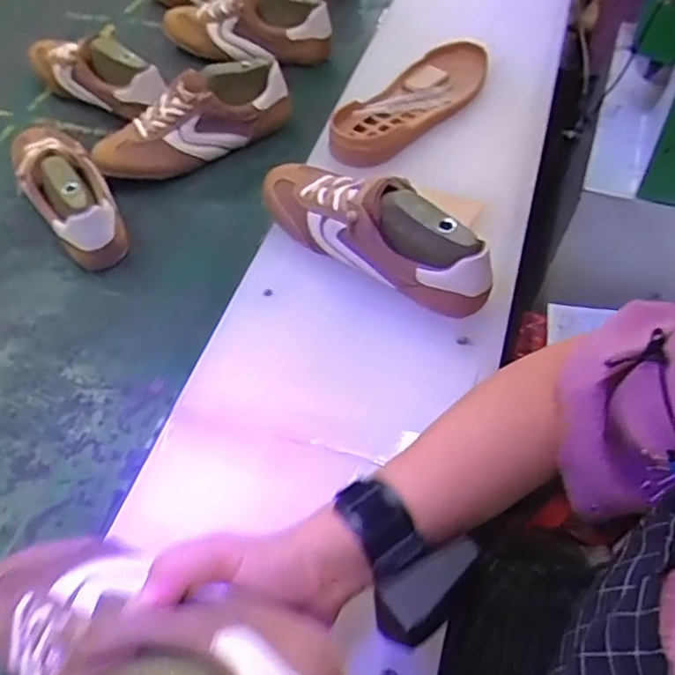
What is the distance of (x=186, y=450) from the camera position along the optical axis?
20.02 inches

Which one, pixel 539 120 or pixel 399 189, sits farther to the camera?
pixel 539 120

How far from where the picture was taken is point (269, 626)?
1.085 feet

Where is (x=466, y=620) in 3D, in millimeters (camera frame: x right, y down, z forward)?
(111, 244, 561)

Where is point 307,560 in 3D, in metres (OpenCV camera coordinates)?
(-0.017, 0.124, 0.364)

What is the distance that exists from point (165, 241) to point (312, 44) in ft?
1.264

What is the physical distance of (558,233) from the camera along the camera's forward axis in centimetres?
131.3

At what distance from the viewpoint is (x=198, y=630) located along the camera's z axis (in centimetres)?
31.8

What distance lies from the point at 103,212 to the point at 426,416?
0.409 m

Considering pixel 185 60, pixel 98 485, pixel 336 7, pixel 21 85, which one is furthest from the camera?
pixel 21 85

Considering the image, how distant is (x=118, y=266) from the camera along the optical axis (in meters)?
0.720

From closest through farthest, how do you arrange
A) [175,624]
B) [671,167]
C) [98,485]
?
[175,624] < [98,485] < [671,167]

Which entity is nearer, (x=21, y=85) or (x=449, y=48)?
(x=449, y=48)

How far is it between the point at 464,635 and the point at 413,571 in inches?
9.00

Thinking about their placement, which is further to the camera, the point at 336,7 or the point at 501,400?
the point at 336,7

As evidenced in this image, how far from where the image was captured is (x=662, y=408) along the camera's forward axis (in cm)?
32.9

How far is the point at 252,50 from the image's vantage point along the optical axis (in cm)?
94.9

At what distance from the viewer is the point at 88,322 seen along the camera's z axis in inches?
26.38

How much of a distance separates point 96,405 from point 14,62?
3.195ft

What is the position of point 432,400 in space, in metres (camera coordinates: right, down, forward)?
(0.077, 0.051, 0.529)

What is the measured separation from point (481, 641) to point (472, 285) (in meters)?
0.299

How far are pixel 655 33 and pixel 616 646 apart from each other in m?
0.802

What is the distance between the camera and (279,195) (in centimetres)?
63.6
